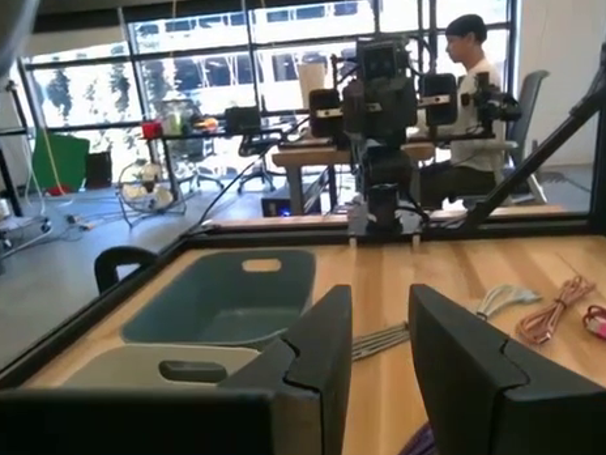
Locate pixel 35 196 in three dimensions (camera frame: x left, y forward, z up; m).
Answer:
(2.928, 4.940, 0.337)

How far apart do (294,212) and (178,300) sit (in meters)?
1.730

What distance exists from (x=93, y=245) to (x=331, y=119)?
380.4 cm

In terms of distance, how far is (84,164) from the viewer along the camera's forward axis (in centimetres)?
478.7

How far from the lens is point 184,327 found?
1.520 ft

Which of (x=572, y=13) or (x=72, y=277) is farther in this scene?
(x=572, y=13)

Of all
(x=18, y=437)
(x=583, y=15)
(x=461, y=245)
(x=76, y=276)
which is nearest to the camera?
(x=18, y=437)

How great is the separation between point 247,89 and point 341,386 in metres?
4.743

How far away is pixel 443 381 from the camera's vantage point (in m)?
0.077

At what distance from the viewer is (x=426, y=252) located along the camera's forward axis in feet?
2.194

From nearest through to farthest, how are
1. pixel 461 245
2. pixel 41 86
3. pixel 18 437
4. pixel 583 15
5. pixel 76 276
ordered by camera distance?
pixel 18 437 < pixel 461 245 < pixel 76 276 < pixel 583 15 < pixel 41 86

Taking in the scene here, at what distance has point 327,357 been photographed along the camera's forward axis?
0.067 meters

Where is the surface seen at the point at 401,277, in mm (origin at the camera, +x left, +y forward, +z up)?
(-141, 592, -72)

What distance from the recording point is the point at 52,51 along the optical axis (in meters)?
4.764

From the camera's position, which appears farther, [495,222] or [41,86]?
[41,86]

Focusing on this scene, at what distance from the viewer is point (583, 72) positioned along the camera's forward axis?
3705mm

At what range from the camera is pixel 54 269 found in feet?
11.090

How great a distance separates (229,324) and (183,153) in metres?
4.207

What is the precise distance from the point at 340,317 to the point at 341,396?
0.015 metres

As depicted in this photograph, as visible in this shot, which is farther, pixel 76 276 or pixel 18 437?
pixel 76 276

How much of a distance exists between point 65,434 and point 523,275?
612mm

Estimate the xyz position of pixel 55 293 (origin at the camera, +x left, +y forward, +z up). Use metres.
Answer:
(1.614, 2.921, -0.434)

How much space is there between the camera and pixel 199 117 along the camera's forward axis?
4.208 m
